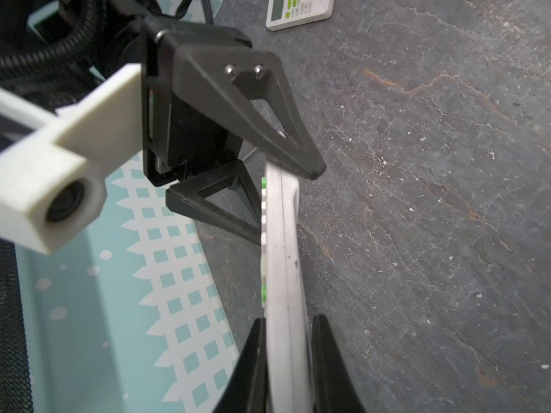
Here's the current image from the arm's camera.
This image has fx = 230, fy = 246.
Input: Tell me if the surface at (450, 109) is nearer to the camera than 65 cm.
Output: yes
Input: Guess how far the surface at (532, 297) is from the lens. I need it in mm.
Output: I'd say 233 mm.
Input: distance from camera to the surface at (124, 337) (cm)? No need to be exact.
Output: Looks like 48 cm.
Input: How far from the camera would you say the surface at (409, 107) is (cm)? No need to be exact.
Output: 30 cm.
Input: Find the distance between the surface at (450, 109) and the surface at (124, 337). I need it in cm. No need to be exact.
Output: About 66 cm, straight-line.
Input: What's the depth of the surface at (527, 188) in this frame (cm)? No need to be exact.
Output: About 23 cm from the camera.
